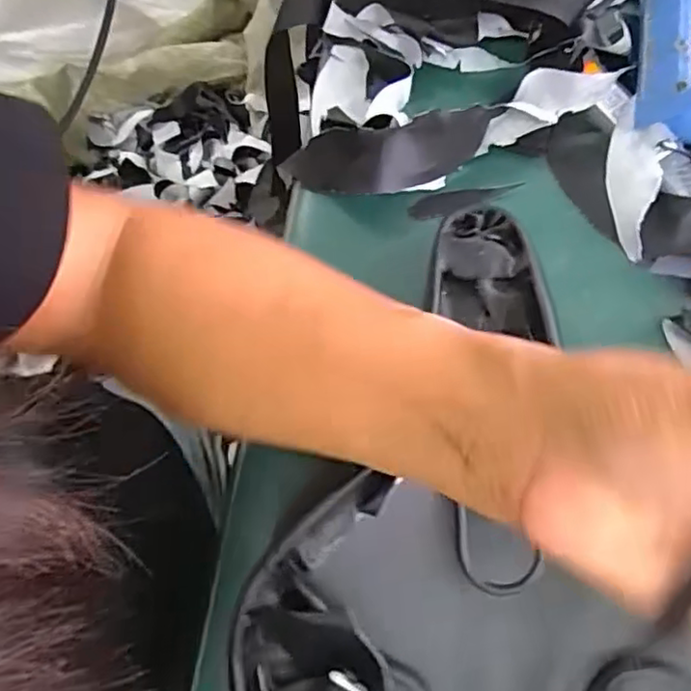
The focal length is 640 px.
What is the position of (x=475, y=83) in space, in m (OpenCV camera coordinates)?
(0.081, -0.163, 0.370)

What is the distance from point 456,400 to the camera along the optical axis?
205 mm

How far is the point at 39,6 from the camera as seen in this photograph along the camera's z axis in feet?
2.977

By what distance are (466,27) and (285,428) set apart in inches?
10.62

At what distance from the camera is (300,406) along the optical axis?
9.34 inches

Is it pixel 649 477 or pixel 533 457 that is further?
pixel 533 457

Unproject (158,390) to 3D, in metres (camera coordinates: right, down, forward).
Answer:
(-0.070, 0.014, 0.267)

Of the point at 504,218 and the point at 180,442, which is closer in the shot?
the point at 504,218

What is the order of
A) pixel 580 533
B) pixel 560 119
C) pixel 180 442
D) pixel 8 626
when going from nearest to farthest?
pixel 8 626, pixel 580 533, pixel 560 119, pixel 180 442

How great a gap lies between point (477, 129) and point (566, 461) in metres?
0.208

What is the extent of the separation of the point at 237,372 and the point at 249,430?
0.025m

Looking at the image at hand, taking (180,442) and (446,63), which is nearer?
(446,63)

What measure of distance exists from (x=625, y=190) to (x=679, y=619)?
0.716 feet

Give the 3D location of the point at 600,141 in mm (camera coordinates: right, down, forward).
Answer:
(148, -117, 341)

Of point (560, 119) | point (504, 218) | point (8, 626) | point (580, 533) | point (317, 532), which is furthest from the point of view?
point (560, 119)

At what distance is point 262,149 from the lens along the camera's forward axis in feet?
2.421

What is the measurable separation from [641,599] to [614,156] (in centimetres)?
23.3

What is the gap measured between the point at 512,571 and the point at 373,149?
0.681 ft

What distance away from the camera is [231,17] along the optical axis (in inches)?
31.32

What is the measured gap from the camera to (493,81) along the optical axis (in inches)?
14.39

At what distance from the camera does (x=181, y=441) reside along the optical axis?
0.440m

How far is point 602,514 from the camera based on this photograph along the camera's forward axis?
182 millimetres

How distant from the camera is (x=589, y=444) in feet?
0.582
